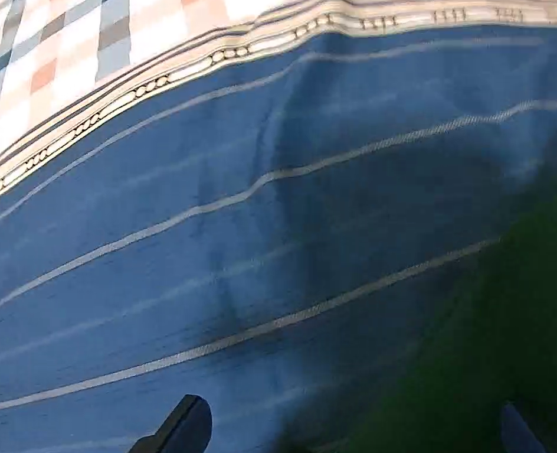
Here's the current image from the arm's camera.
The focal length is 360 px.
<question>What's the depth to pixel (219, 120)?</question>
<answer>18.1 centimetres</answer>
<question>Depth-wise, pixel (255, 343) or pixel (544, 429): which comes first?</question>
<answer>pixel (544, 429)</answer>
<question>From the camera, how far is pixel (348, 140)?</question>
<answer>17.1 centimetres</answer>
<question>Does the gap between the lens and pixel (452, 66) exceed 30 centimetres? (Y/N)</question>
<answer>N</answer>
